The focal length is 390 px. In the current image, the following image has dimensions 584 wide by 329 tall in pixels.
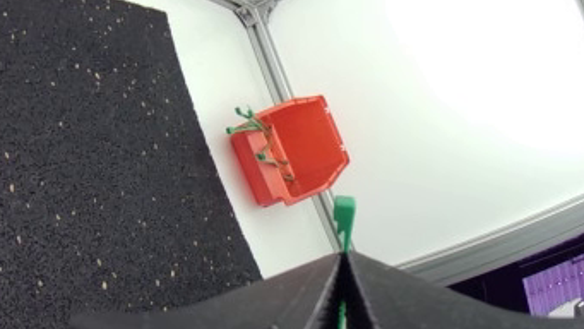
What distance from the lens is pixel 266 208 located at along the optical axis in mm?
647

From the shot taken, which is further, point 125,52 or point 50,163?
point 125,52

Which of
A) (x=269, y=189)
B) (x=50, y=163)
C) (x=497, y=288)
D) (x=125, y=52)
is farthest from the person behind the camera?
(x=497, y=288)

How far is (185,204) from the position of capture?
437 millimetres

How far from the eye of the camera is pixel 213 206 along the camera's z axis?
48.7 cm

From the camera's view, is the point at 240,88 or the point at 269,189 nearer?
the point at 269,189

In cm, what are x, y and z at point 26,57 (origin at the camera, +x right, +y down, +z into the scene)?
(-24.0, -9.1, 27.9)

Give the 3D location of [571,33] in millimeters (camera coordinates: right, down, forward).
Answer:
(613, -295, 665)

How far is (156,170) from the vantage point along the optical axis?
410 mm

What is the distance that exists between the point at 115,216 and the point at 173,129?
16.2cm

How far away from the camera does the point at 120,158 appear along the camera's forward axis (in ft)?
1.196

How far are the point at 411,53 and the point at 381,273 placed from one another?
2.607 ft

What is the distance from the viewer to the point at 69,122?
1.026 feet

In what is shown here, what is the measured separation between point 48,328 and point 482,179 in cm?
82.2

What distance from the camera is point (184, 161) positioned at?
0.462m

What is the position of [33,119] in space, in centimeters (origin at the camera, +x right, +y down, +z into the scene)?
(-22.0, -3.6, 27.4)

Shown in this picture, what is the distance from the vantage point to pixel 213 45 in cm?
67.4

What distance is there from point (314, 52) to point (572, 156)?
64.4 centimetres

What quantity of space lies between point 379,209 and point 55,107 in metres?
0.714

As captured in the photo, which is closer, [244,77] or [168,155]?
[168,155]

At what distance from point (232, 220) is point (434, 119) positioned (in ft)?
1.671

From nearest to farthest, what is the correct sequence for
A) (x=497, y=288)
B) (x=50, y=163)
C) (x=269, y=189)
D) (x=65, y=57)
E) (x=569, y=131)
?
(x=50, y=163), (x=65, y=57), (x=269, y=189), (x=569, y=131), (x=497, y=288)

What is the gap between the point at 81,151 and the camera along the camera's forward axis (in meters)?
0.318
